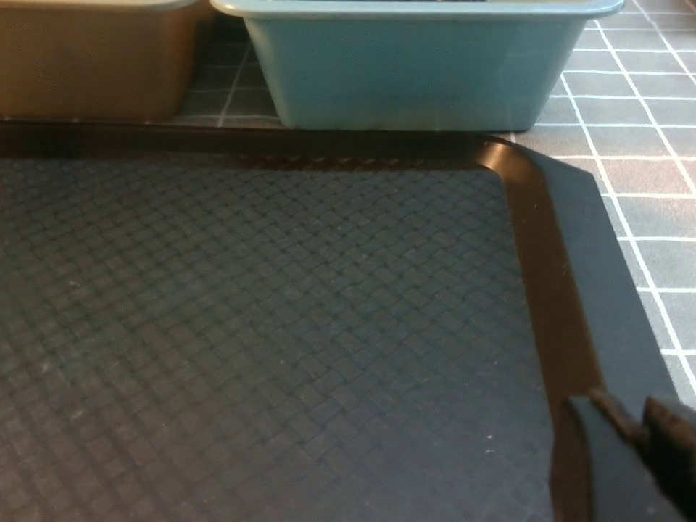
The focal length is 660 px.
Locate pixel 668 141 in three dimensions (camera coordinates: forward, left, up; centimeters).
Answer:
(40.9, -20.1, 7.5)

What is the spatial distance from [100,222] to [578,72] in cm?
34.6

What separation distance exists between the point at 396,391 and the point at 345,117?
198 mm

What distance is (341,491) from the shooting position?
0.234 metres

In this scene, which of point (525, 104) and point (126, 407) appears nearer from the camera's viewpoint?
point (126, 407)

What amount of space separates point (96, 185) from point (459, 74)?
0.705 ft

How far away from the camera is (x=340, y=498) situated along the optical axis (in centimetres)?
23.2

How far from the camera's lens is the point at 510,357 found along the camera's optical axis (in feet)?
0.912

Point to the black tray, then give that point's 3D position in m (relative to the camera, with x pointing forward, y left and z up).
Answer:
[204,311], at (0.303, 0.066, -0.023)

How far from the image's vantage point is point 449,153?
391 mm

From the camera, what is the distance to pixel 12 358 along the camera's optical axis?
0.936ft

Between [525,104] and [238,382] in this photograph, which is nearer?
[238,382]

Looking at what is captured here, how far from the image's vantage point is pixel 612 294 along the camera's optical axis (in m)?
0.268

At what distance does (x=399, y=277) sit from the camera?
31.7 centimetres

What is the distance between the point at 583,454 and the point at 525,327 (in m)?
0.201

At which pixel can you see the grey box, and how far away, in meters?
(45, 64), 0.381 meters

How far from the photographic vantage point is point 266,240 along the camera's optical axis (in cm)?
33.9

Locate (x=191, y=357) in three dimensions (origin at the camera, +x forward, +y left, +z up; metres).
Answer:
(0.284, 0.067, -0.041)
